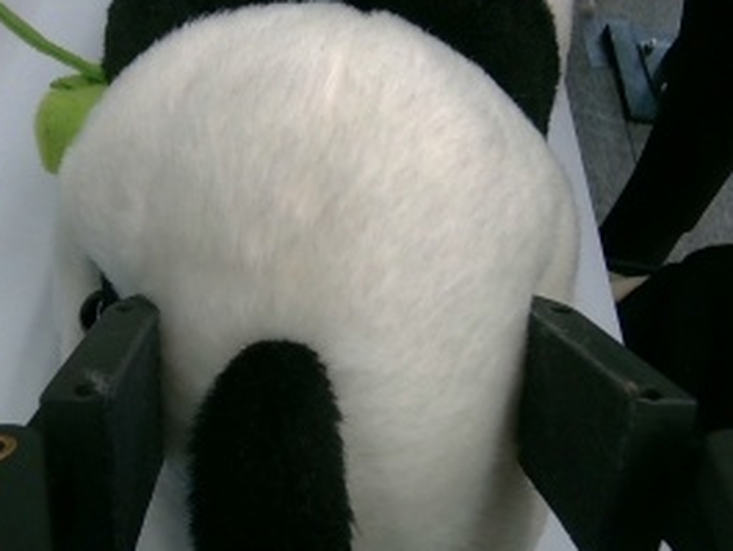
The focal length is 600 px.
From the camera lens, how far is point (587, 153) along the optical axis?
48.53 inches

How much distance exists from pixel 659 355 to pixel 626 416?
29.9cm

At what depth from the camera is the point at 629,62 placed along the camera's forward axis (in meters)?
1.359

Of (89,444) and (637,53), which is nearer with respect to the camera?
(89,444)

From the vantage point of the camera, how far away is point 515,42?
0.375 ft

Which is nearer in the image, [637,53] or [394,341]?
[394,341]

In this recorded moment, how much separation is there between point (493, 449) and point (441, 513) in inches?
0.48

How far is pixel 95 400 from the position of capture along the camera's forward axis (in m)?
0.062

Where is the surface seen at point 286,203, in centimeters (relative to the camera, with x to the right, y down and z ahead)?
(-1.0, -0.9, 7.5)

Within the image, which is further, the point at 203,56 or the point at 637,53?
the point at 637,53

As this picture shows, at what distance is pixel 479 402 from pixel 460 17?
76 mm

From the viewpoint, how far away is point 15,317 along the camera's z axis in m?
0.202

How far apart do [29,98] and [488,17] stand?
0.723 ft

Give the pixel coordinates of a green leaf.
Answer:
[56, 114]

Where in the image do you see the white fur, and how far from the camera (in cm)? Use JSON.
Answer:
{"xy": [319, 239], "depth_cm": 7.5}

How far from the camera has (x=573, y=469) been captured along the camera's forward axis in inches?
3.11

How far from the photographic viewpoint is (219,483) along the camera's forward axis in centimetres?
7.2

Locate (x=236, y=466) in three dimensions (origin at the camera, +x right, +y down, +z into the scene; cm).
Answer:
(-1.6, 2.4, 7.2)

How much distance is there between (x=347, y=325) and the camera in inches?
3.02
